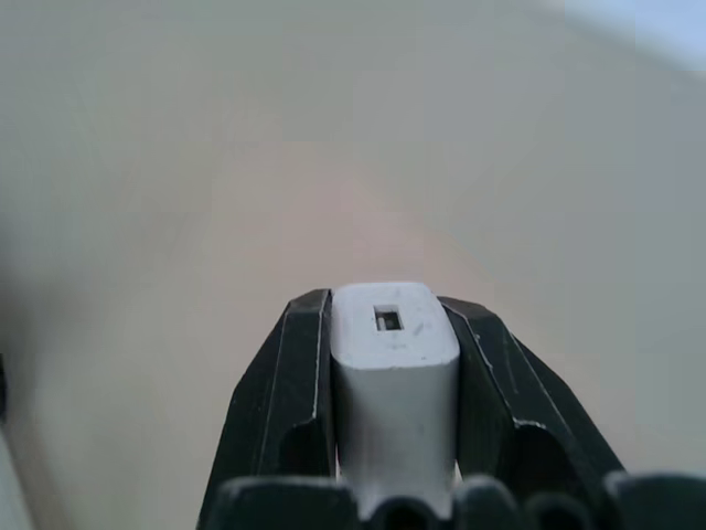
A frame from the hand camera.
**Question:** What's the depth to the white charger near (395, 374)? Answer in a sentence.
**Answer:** The white charger near (395, 374) sits 7.0cm from the camera.

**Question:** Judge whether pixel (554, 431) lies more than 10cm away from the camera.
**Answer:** no

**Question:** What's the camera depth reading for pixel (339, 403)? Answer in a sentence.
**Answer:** Seen from the camera, pixel (339, 403) lies at a depth of 7.4cm.

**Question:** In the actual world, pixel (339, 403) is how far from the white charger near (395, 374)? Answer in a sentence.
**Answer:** The 3D distance between pixel (339, 403) and the white charger near (395, 374) comes to 1.1cm.

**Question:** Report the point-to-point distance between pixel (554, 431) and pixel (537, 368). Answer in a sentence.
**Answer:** The distance of pixel (554, 431) from pixel (537, 368) is about 1.0cm.

